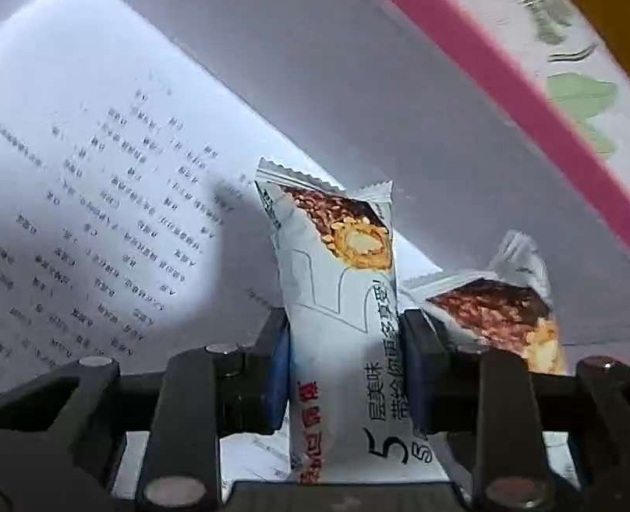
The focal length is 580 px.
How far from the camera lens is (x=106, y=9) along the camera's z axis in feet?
0.649

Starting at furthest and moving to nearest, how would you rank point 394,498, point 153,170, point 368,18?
point 153,170
point 368,18
point 394,498

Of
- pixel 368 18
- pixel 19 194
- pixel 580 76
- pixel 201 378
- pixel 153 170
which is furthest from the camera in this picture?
pixel 580 76

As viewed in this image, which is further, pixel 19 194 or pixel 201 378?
pixel 19 194

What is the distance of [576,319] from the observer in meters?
0.220

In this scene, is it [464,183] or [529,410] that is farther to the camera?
[464,183]

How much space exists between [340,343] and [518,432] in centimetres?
6.1

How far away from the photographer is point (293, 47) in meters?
0.175

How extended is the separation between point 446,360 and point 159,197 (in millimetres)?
128

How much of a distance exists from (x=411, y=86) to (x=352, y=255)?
56mm

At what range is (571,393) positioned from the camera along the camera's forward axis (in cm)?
9.2

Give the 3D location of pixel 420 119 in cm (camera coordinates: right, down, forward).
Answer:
(3.2, -4.2, 17.4)

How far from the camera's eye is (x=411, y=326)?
0.420 feet

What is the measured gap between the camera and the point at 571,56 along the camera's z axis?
0.330 metres

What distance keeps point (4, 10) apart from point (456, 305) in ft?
0.589

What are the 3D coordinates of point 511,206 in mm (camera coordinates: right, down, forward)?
(65, -16, 186)

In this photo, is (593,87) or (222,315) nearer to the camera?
(222,315)

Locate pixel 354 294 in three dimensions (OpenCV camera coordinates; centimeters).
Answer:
(0.9, 0.9, 13.8)

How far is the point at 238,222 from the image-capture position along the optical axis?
212 millimetres

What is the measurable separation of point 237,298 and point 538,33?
24.8cm

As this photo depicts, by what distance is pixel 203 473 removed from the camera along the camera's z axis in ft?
0.223

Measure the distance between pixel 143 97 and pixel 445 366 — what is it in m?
0.151

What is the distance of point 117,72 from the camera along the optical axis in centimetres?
19.8
